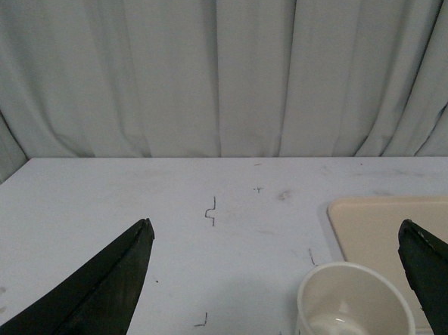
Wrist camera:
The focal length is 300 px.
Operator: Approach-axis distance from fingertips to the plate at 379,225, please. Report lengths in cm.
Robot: Roughly 26.8 cm ahead of the tips.
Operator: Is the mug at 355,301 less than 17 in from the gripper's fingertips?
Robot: yes
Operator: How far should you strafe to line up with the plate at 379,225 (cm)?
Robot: 20.0 cm to the right.
